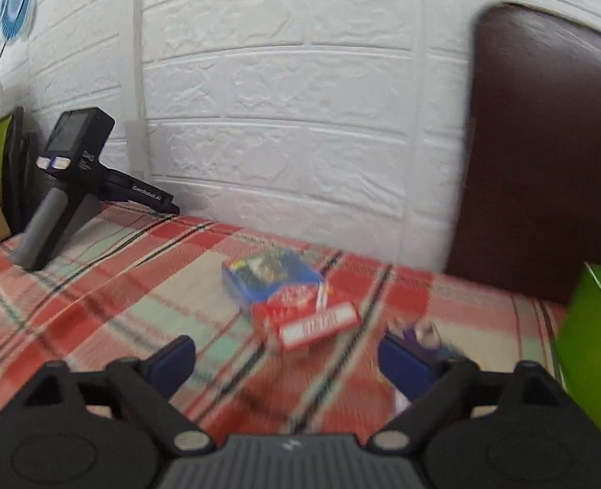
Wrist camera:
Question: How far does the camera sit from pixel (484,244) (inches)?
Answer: About 10.3 in

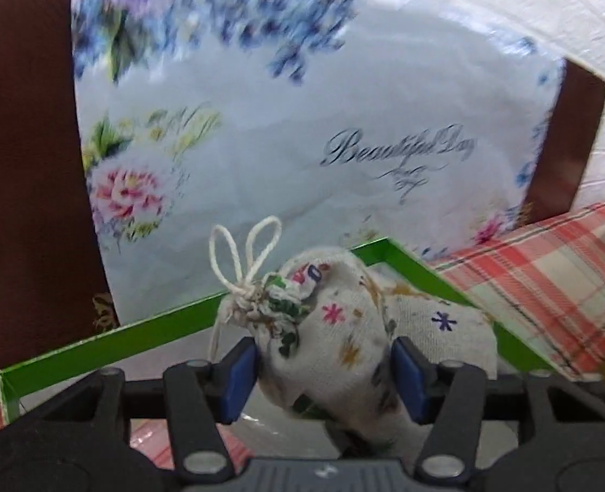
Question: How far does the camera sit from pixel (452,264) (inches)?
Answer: About 16.0 in

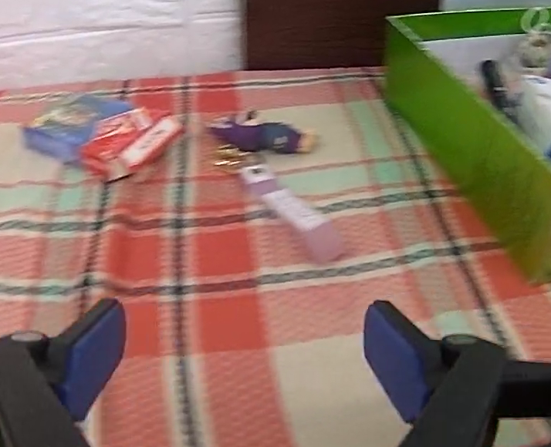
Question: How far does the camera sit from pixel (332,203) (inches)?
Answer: About 13.2 in

